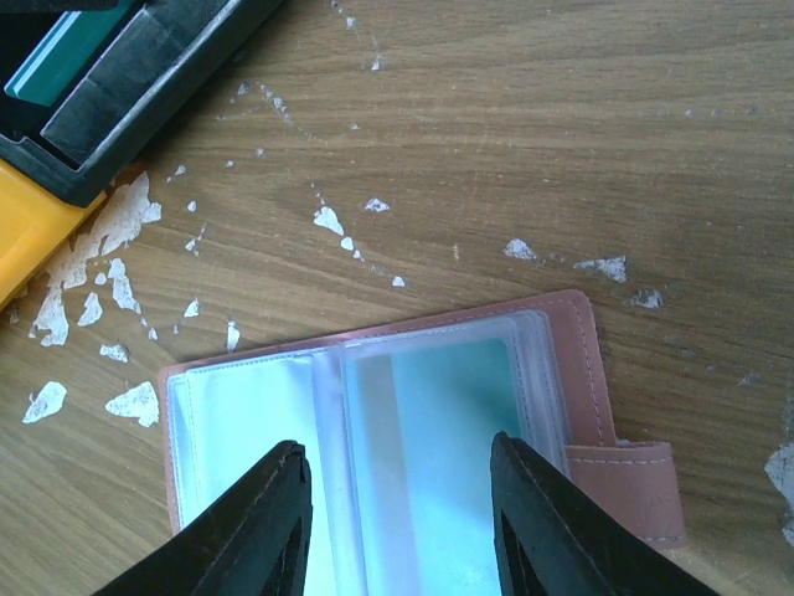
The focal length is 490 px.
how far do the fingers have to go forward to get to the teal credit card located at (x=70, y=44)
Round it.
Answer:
That'd be 0.10 m.
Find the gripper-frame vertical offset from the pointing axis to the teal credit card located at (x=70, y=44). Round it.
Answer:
Move 0.08 m up.
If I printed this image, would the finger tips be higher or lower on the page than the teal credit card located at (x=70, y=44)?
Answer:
The finger tips are lower in the image.
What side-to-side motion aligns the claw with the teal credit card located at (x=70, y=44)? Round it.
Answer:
Around 0.11 m to the left.
